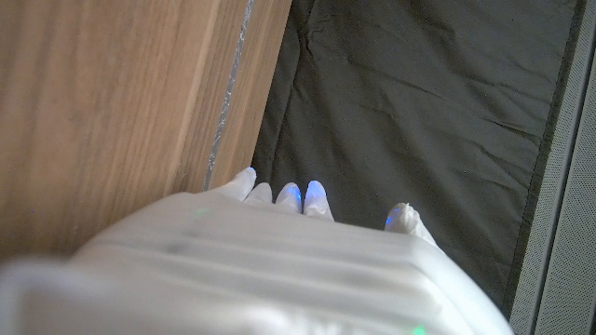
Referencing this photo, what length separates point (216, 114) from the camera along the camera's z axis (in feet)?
0.794

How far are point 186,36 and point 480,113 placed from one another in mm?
725

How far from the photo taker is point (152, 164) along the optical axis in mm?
154

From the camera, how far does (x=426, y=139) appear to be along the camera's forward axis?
56.3 centimetres

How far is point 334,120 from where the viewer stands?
539 millimetres

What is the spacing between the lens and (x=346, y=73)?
1.777 feet

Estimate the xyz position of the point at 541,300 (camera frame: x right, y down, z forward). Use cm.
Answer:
(122.1, 59.3, 105.8)

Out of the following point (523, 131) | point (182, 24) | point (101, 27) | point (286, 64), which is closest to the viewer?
point (101, 27)

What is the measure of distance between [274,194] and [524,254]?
0.725m

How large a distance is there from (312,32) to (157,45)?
49.4 centimetres

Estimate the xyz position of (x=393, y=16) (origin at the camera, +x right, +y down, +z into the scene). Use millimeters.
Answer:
(245, -392, 555)

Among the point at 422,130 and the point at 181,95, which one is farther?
the point at 422,130

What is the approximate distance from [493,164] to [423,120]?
0.236 m

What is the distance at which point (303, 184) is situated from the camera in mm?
532

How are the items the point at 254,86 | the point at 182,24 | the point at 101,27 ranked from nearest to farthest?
the point at 101,27 → the point at 182,24 → the point at 254,86

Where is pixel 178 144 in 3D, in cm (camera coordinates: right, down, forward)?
(-10.8, -2.4, 18.1)

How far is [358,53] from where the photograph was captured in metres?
0.545

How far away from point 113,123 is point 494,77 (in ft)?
2.744

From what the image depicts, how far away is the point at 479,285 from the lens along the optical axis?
578 mm

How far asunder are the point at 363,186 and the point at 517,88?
52.6 centimetres

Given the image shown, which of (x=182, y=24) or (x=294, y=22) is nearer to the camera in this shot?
(x=182, y=24)

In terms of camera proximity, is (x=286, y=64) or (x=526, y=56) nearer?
(x=286, y=64)

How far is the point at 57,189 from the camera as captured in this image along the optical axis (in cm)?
9.5
